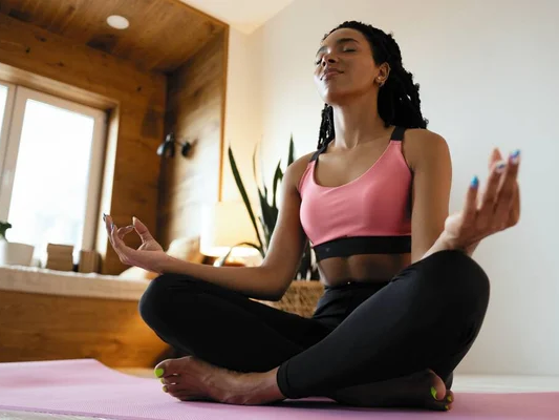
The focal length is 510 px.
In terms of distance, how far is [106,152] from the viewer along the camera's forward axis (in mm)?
3955

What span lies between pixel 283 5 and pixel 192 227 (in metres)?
1.65

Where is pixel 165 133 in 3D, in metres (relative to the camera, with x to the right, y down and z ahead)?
(-0.92, -0.61, 4.16)

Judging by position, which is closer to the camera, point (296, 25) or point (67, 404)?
point (67, 404)

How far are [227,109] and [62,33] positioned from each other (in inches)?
51.6

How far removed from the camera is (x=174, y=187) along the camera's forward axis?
3.94 meters

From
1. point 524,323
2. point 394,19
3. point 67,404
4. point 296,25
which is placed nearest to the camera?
point 67,404

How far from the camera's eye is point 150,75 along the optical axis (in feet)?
13.7

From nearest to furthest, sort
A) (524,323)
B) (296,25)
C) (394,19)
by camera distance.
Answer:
(524,323)
(394,19)
(296,25)

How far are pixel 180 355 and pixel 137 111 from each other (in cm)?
201

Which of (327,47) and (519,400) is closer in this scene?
(519,400)

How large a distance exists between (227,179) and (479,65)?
1.80 metres

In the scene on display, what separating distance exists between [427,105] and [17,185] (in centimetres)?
274

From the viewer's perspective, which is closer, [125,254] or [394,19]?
[125,254]

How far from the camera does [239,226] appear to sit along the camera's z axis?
2.82 meters

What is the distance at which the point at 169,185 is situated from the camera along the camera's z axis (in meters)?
4.01

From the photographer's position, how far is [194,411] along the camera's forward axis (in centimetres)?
79

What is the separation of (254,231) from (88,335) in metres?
1.00

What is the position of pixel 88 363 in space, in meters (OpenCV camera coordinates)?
(-0.71, 0.57, 1.93)

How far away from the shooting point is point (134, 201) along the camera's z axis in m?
3.92

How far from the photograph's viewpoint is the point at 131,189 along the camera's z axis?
3.90m

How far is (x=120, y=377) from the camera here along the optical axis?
1.60 metres

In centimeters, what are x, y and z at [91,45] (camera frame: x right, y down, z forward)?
(-140, -122, 386)
